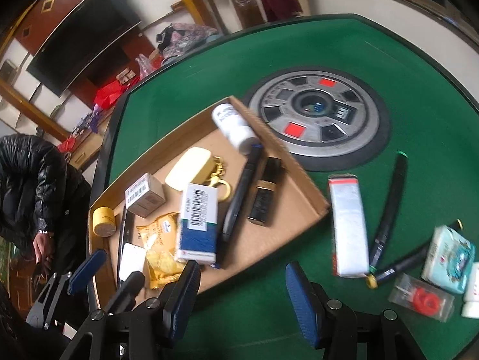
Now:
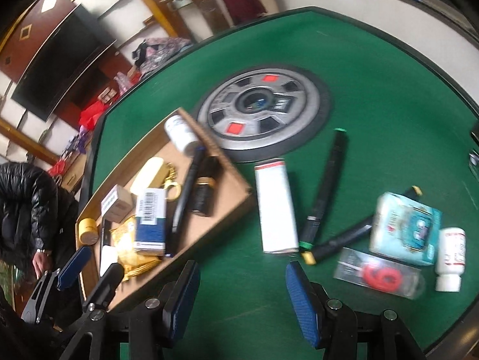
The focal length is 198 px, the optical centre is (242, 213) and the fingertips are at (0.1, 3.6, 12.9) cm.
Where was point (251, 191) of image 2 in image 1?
[329, 208]
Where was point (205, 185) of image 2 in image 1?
[268, 190]
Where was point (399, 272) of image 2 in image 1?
[439, 298]
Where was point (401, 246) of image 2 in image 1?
[446, 275]
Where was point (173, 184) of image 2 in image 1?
[221, 182]
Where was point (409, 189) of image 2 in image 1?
[453, 222]
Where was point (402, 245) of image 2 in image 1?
[447, 275]
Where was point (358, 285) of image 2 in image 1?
[407, 308]
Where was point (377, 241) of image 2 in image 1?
[431, 270]
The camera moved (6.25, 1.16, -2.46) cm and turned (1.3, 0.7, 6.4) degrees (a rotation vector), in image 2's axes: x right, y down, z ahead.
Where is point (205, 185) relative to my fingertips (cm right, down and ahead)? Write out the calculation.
Same point in image 1: (268, 190)
Lens distortion: small
With the camera's turn undone = (268, 190) rotated by (-1.3, -0.7, -6.4) degrees = (263, 192)
Shift in x = 263 - 205 = 58 px
Pixels from centre = 263 - 242 = 21 px
Depth = (focal length * move right - pixels from centre * move ahead) / shift = (198 * 6.25 - 21 * (-2.46)) / 58 = (1237.5 - (-51.66)) / 58 = 1289.16 / 58 = 22.2 cm
Right of the camera ~ -4.3 cm
Down from the camera ~ -3.2 cm
From the fingertips = (right, down, depth) - fingertips = (-4.3, -3.2, 22.2) - (0.1, 3.6, 12.9) = (-4.4, -6.8, 9.3) cm
Between the fingers? no
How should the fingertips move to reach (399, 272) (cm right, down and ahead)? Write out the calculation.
Same point in image 1: (439, 298)
Lens distortion: too large to triangulate
Depth ~ 13.3 cm
Right of the camera ~ 14.4 cm
Down from the camera ~ 5.4 cm
From the fingertips = (right, down, depth) - fingertips = (14.4, 5.4, 13.3) - (0.1, 3.6, 12.9) = (14.3, 1.8, 0.4) cm
Between the fingers? no
